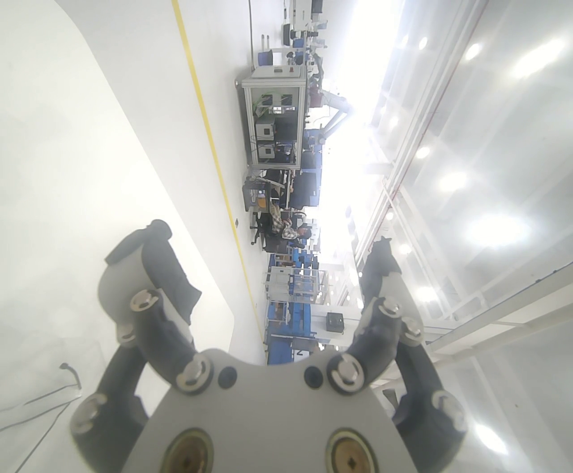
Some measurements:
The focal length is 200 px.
**Question:** How far is pixel 261,130 from me, looking through this camera? (Unit: cm) No need to be exact. Leave out the unit.
**Answer:** 293

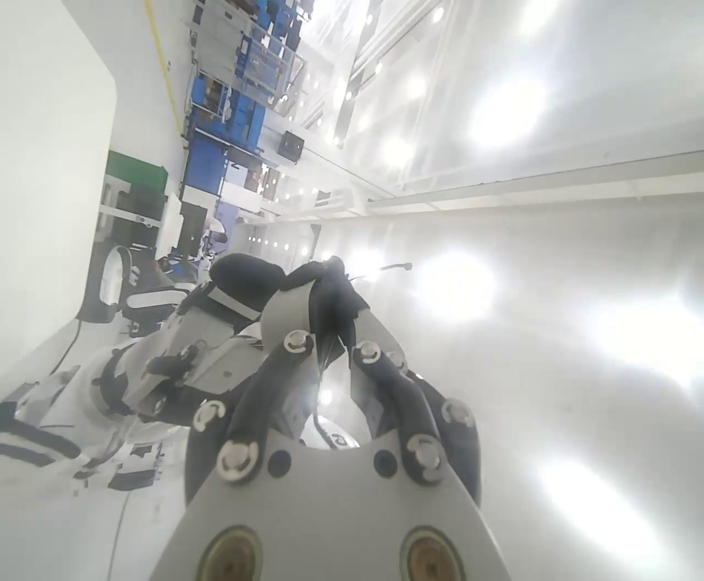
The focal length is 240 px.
**Question:** How far is pixel 439,174 from me, looking through this camera? (Unit: cm) No need to be exact. Leave out the unit.
**Answer:** 285

